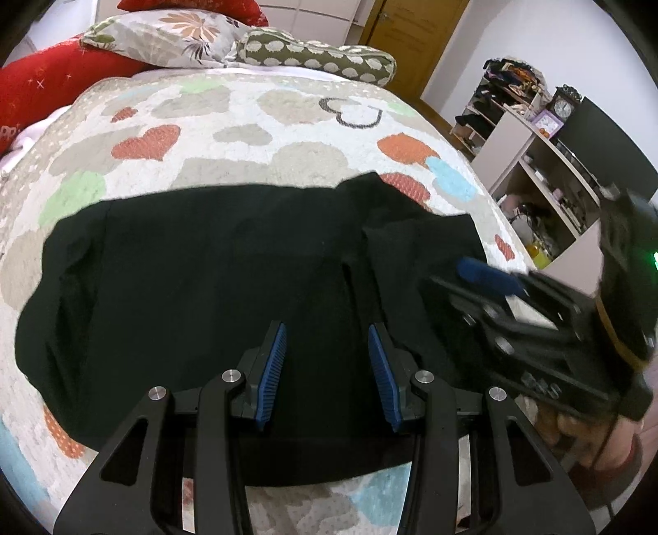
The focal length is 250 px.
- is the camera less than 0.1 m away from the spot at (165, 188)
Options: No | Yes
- No
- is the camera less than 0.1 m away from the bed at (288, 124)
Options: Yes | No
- No
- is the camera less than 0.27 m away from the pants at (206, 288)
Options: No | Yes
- Yes
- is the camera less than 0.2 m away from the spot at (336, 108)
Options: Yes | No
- No
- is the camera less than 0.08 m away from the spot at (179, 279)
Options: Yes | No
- No
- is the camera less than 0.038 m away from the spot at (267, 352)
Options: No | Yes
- No
